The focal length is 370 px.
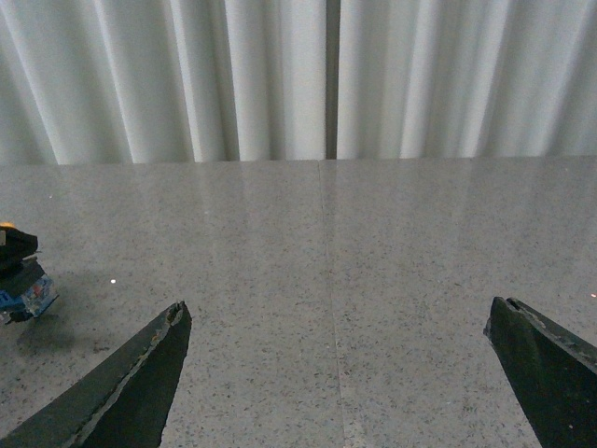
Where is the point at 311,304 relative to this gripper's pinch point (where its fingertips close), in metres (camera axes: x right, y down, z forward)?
(0.004, 0.049, 0.246)

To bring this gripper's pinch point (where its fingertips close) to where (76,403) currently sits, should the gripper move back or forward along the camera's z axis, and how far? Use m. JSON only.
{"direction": "back", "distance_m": 0.037}

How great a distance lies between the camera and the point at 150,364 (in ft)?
0.254

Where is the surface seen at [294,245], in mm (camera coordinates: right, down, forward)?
(-5, 19, 435)

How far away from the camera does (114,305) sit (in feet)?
1.141

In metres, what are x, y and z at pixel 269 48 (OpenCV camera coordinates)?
(-0.050, -0.304, 0.623)

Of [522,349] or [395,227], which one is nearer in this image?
[522,349]

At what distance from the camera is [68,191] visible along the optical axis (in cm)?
57.7

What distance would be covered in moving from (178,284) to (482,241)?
1.139ft

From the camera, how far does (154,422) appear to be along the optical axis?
0.265 ft

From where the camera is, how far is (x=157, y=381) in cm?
8.1

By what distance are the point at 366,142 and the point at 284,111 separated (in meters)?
0.162

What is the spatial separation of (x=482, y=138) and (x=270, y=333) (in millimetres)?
577

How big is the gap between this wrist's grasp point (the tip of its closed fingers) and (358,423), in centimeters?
18.3

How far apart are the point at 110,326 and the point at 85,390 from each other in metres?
0.294

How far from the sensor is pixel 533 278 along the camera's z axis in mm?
375

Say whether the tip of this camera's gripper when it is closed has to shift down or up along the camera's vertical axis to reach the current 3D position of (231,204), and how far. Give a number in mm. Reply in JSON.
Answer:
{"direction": "up", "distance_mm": 56}

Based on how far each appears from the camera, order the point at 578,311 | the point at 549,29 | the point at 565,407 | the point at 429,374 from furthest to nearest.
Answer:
the point at 549,29, the point at 578,311, the point at 429,374, the point at 565,407

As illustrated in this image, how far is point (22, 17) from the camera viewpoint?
0.566 meters

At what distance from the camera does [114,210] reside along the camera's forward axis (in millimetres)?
518

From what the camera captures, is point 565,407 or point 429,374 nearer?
point 565,407

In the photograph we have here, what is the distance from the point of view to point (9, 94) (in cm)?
65.8

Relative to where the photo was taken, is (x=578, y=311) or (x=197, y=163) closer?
(x=578, y=311)

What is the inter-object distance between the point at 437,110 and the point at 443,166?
0.109 metres

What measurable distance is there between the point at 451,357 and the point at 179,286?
25.8 centimetres

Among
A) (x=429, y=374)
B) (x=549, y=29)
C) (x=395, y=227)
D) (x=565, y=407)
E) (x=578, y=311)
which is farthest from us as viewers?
(x=549, y=29)

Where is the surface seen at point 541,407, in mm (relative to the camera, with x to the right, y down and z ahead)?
(54, 40, 82)
